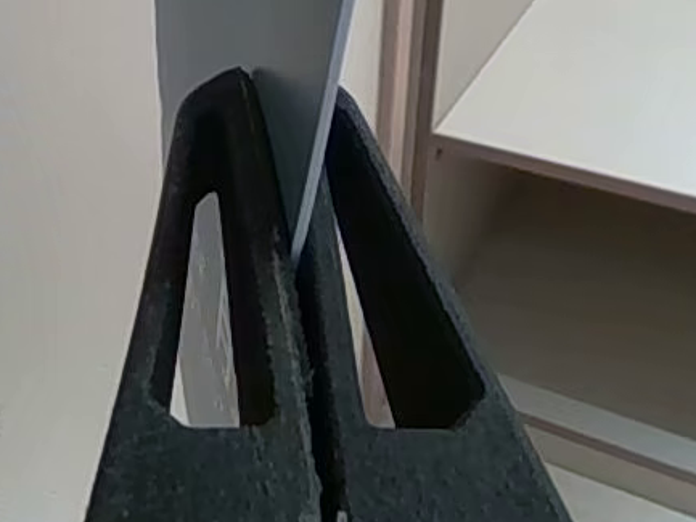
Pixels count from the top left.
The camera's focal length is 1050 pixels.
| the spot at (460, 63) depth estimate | 1101 millimeters. |
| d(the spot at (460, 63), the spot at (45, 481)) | 841 millimeters. |
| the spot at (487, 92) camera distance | 1147 millimeters. |
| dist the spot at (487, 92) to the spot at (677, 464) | 436 millimeters. |
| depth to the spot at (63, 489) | 345 millimeters. |
